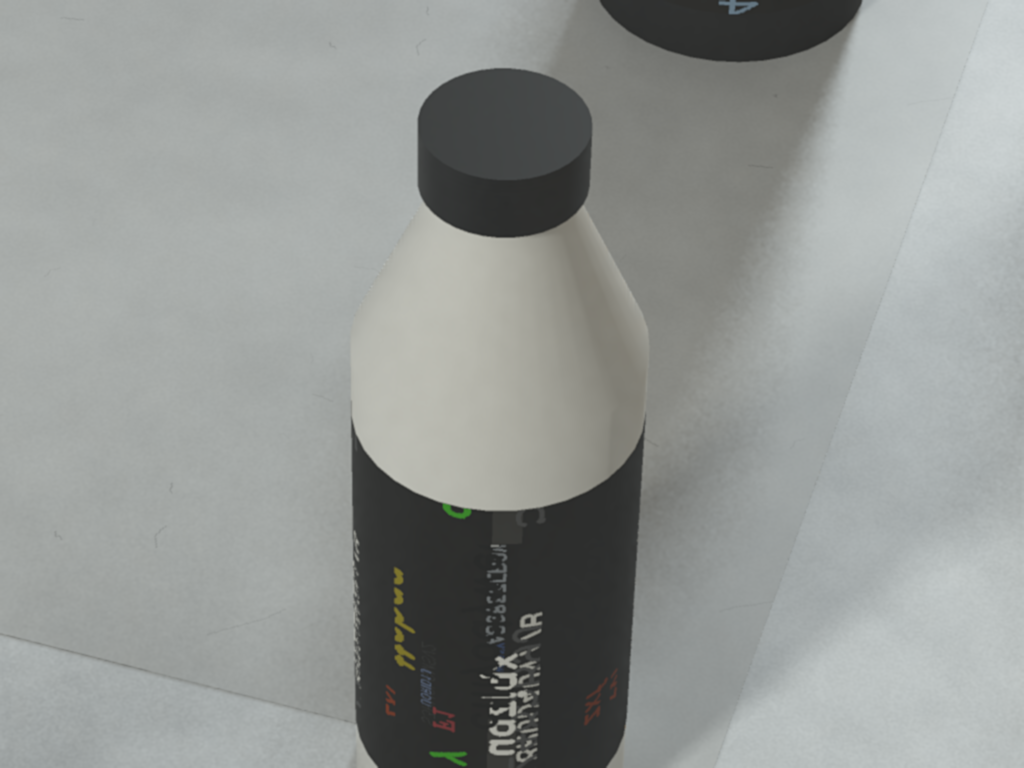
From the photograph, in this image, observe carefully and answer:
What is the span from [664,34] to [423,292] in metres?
0.28

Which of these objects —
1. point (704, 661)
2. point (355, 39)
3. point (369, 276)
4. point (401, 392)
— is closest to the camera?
point (401, 392)

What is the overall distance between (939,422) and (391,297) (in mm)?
207

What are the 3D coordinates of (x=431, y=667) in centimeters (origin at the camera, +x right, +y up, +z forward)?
(-1.5, -5.3, 69.0)

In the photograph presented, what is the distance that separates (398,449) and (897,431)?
0.630 ft

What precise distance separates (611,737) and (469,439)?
99 millimetres

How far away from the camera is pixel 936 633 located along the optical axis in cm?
77.3

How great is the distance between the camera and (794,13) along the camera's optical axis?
903 mm

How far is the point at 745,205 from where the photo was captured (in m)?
0.87

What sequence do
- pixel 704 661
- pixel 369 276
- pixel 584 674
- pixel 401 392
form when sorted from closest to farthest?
pixel 401 392 < pixel 584 674 < pixel 704 661 < pixel 369 276

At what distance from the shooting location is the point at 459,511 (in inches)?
25.92

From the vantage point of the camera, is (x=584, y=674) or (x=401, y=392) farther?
(x=584, y=674)

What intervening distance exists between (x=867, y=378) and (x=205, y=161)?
16.9 cm

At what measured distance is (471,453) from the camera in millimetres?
648

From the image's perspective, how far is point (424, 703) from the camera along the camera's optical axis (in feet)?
2.29

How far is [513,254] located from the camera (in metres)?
0.63

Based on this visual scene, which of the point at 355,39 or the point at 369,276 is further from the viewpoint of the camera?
the point at 355,39

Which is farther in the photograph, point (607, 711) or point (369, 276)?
point (369, 276)

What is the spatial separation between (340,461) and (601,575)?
0.14m

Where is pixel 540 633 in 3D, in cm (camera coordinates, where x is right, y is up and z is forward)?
(0.5, -4.6, 68.1)

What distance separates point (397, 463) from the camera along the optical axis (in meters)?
0.66

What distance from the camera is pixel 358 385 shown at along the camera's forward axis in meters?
0.66

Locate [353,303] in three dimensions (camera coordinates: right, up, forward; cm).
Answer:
(-3.6, 1.8, 84.3)
